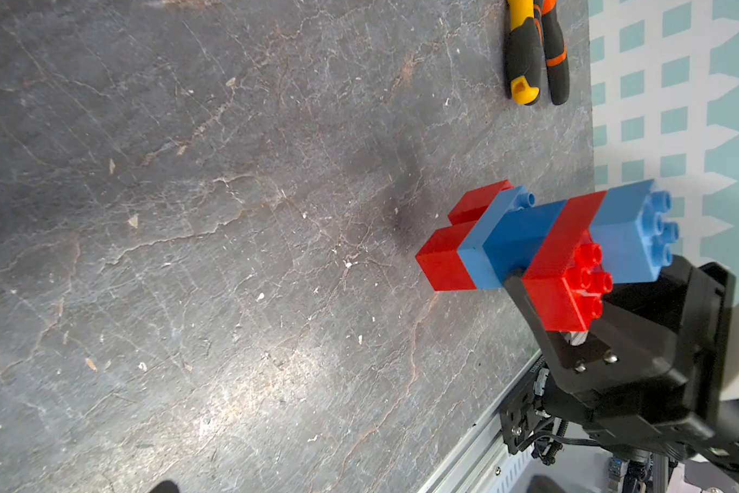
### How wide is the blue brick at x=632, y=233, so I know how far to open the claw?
about 0.036 m

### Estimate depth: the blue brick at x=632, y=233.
about 0.157 m

